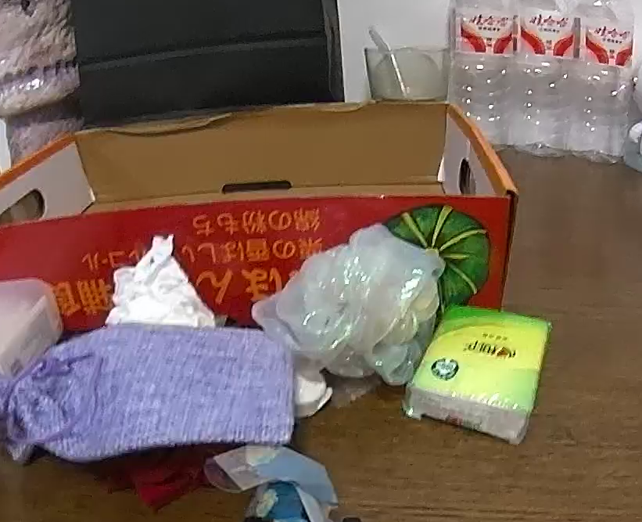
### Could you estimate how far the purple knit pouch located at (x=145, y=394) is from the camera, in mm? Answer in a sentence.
The purple knit pouch located at (x=145, y=394) appears at a camera distance of 175 millimeters.

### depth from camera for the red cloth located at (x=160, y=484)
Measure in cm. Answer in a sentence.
Along the camera's viewing axis, the red cloth located at (x=160, y=484) is 19 centimeters out.

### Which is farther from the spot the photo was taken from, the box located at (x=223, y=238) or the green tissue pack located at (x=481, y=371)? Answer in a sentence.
Ranking the box located at (x=223, y=238) and the green tissue pack located at (x=481, y=371) by depth, the farther comes out as the box.

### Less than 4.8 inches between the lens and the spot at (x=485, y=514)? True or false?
False.

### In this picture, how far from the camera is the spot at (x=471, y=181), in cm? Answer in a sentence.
The estimated depth of the spot at (x=471, y=181) from the camera is 36 centimeters.

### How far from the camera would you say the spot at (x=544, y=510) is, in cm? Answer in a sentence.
The estimated depth of the spot at (x=544, y=510) from the camera is 18 centimeters.

